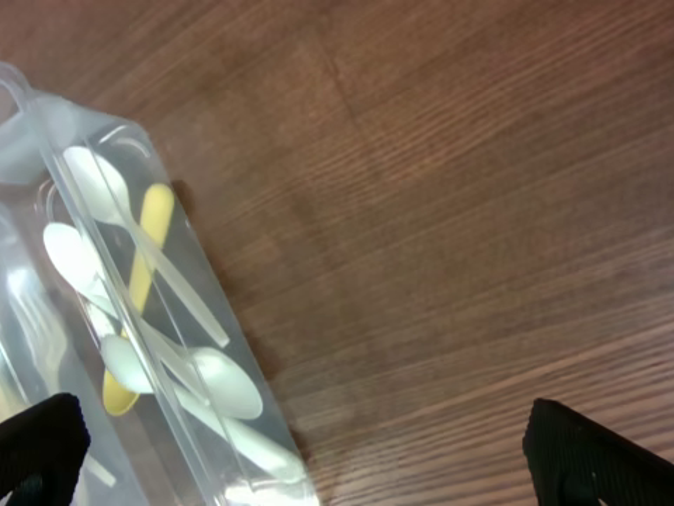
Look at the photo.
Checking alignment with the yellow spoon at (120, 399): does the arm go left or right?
left
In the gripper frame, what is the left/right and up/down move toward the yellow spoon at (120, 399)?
13 cm to the left; 15 cm down
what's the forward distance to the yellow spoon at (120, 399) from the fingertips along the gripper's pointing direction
approx. 17 cm
